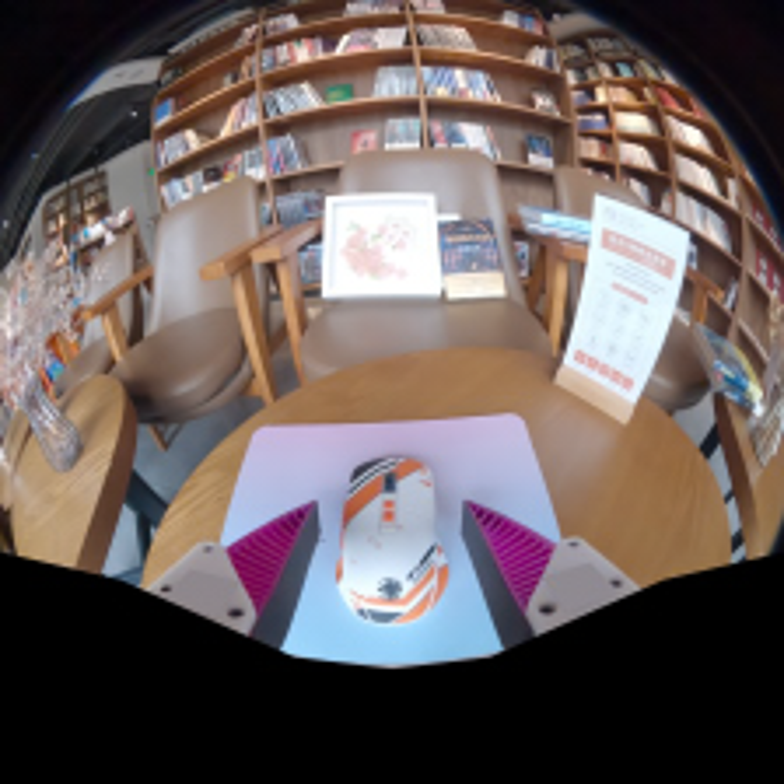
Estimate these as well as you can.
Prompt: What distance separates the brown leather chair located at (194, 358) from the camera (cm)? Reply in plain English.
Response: The z-distance from the camera to the brown leather chair located at (194, 358) is 59.1 cm.

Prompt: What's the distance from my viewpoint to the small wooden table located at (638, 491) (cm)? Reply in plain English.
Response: The estimated depth of the small wooden table located at (638, 491) from the camera is 19.7 cm.

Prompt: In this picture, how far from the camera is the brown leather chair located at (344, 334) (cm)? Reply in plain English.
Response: From the look of it, the brown leather chair located at (344, 334) is 60.8 cm from the camera.

